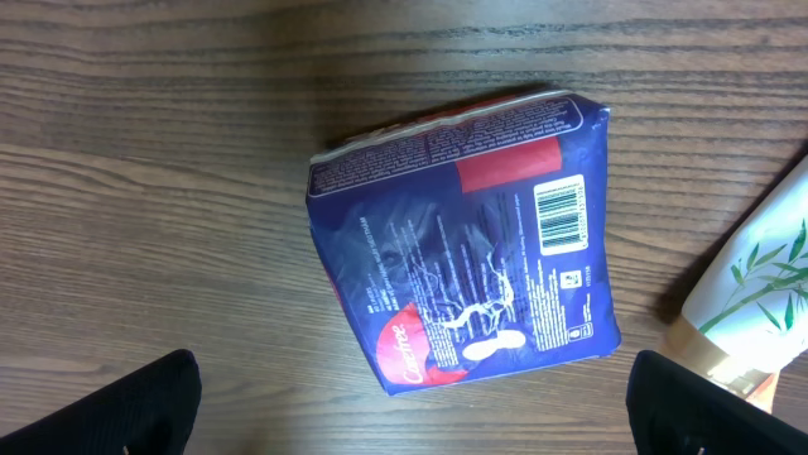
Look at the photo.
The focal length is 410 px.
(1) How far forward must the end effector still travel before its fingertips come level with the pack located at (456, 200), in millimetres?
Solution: 73 mm
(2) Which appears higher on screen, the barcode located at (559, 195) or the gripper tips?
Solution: the barcode located at (559, 195)
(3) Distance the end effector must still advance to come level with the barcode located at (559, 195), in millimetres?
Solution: 73 mm
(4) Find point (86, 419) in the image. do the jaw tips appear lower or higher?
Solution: higher
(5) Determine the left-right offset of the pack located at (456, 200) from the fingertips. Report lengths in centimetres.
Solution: 2.0 cm to the right
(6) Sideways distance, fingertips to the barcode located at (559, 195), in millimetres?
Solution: 59 mm to the right
